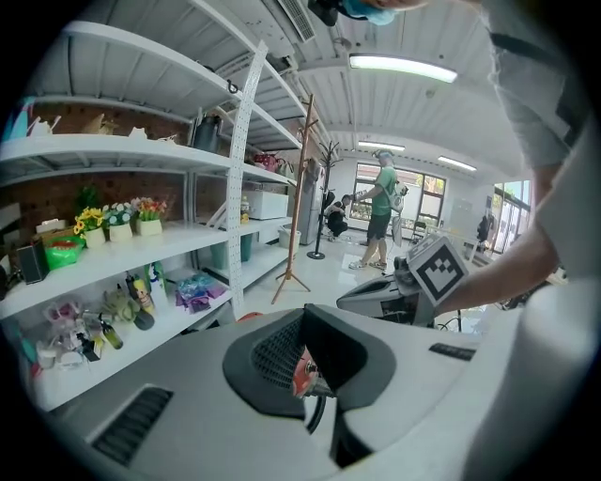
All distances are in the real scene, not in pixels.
distance from the point at [353, 168] to the point at [211, 240] is roughly 5.41 metres
The point at [321, 109] appears at a camera distance of 2.38 metres.
The Euclidean distance from the point at [427, 185] to the point at [415, 177] measures 0.61 metres.
Of the point at [427, 185] and the point at [323, 175], the one farther from the camera is the point at [427, 185].
In this image, the depth of the point at [415, 177] is roughly 4.22 metres.
The point at [353, 168] is at a depth of 4.74 metres.
Relative to the camera, the point at [242, 192] sits at a depth of 1.23 metres.
